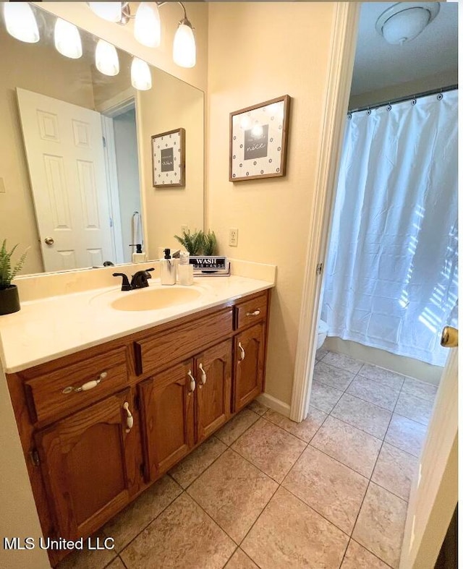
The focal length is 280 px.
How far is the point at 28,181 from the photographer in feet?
3.64

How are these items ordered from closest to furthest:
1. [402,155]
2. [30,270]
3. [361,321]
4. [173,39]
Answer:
[30,270] → [173,39] → [402,155] → [361,321]

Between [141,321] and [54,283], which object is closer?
[141,321]

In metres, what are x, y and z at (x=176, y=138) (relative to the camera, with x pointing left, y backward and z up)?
(0.33, -1.63, 0.86)

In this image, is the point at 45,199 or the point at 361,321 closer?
the point at 45,199

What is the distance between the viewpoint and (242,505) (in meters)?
1.18

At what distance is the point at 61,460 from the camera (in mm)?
856

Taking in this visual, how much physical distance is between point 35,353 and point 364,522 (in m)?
1.40

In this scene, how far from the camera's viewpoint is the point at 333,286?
2354 mm

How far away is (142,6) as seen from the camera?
121 cm

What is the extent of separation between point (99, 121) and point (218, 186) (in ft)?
2.33

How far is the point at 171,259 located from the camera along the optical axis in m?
1.49

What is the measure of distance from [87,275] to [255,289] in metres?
0.82

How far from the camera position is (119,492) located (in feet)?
3.39

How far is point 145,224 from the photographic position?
1551 mm

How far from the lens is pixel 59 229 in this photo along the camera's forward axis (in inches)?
48.1

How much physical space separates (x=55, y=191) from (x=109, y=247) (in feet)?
1.08

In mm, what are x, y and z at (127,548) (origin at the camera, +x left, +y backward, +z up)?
(389, -1038, -990)

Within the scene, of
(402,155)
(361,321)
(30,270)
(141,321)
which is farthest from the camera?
(361,321)

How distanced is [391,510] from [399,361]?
47.1 inches

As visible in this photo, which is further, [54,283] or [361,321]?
[361,321]

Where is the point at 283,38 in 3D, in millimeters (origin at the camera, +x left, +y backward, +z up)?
(-249, -1332, 1184)

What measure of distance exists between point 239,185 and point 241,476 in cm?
152
